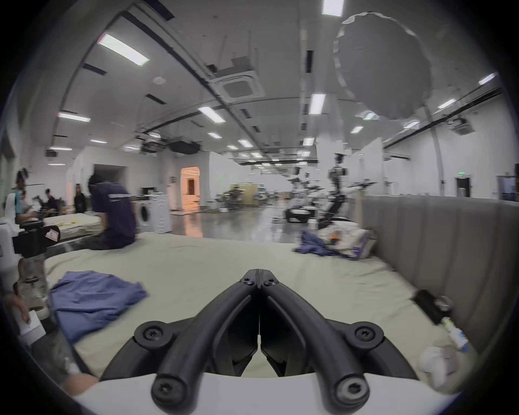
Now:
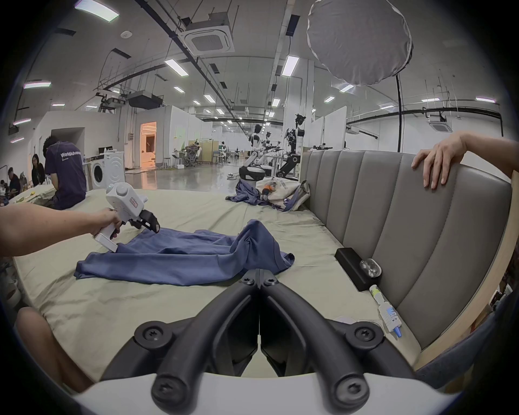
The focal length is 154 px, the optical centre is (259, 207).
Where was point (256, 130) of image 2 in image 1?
[295, 172]
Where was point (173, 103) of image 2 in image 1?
[211, 148]
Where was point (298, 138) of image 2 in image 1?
[341, 177]
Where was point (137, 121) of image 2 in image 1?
[178, 165]
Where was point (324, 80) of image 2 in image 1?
[349, 111]
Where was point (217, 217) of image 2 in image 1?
[295, 273]
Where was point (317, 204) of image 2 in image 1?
[384, 249]
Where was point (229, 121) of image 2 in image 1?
[266, 164]
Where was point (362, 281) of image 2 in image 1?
[438, 317]
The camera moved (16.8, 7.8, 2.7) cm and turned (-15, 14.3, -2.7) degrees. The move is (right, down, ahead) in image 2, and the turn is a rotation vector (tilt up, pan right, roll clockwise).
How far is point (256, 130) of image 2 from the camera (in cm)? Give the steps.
Same point in image 1: (295, 172)
Lens distortion: too large to triangulate
Depth ≈ 391.4 cm
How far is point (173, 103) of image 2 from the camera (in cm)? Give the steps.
Same point in image 1: (211, 148)
Lens distortion: too large to triangulate
Depth ≈ 578.6 cm
